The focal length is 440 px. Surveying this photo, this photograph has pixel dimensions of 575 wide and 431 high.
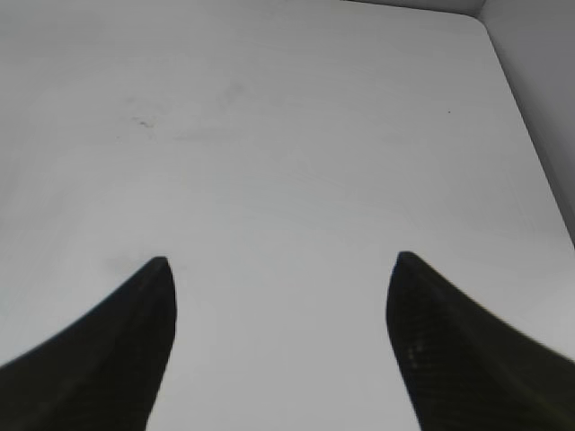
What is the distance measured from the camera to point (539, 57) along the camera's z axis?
1.671 feet

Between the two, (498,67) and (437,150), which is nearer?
(437,150)

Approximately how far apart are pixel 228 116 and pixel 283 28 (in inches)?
6.96

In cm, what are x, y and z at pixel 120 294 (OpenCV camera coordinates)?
(-3.6, 2.0, 9.5)

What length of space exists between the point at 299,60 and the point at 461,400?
0.485 meters

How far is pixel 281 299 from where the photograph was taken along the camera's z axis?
33.8cm

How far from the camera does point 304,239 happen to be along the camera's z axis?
37.3cm

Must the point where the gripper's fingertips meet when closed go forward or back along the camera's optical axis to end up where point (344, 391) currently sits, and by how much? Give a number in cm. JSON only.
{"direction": "forward", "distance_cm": 18.1}

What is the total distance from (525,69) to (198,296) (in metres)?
0.464

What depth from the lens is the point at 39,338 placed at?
0.301 m

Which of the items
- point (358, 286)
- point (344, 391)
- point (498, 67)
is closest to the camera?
point (344, 391)

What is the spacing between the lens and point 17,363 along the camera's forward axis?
7.2cm

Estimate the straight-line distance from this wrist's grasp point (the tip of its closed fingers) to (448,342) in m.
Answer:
0.047

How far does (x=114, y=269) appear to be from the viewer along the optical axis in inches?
13.36

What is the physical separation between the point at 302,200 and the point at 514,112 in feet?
0.912

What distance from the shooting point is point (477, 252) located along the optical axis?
1.248 feet

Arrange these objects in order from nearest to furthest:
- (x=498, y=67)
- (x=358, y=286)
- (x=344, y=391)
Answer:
1. (x=344, y=391)
2. (x=358, y=286)
3. (x=498, y=67)

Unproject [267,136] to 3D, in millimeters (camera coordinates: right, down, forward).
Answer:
(-22, -63, 442)

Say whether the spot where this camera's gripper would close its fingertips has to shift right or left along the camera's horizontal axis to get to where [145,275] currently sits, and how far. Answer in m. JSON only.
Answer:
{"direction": "left", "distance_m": 0.032}

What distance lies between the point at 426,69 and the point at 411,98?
6.0 cm

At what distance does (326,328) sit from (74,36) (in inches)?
17.20

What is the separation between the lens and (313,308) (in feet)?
1.103

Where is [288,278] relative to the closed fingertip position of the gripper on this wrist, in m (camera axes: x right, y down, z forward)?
(0.001, 0.038, 0.228)

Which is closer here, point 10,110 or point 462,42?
point 10,110

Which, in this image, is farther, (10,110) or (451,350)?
(10,110)

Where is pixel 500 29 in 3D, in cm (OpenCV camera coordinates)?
(27.7, -22.3, 58.2)

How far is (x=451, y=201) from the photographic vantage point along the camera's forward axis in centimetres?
41.2
